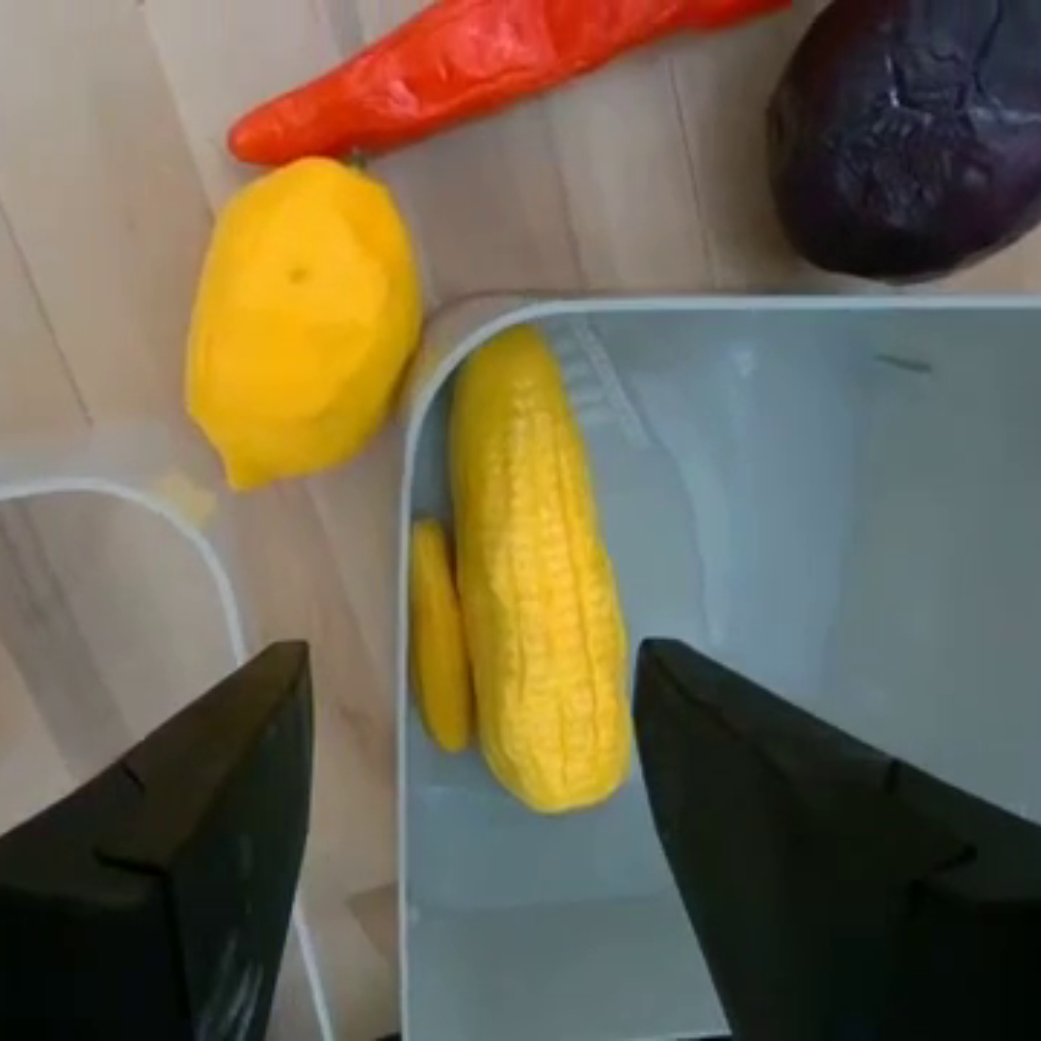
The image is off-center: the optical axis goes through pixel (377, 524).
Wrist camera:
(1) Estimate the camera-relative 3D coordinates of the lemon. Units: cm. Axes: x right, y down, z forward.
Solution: (-1.6, -3.9, 17.8)
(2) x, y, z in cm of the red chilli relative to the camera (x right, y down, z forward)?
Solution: (2.2, -9.1, 18.4)
